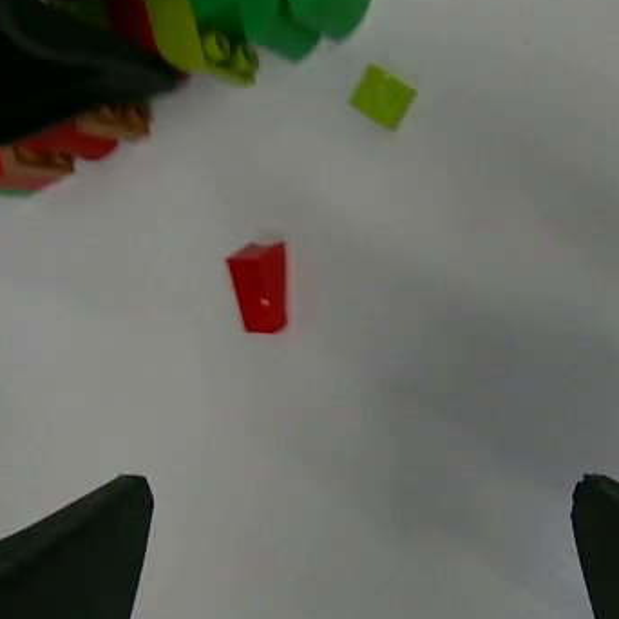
Moving straight along its axis, the tool tip reaches the level of the green lego at column 382, row 96 after 16 cm.
To line up with the red lego at column 257, row 268, the gripper must shift left.
Along where the gripper points, the separation between its tips and the red lego at column 257, row 268 is 13 cm.
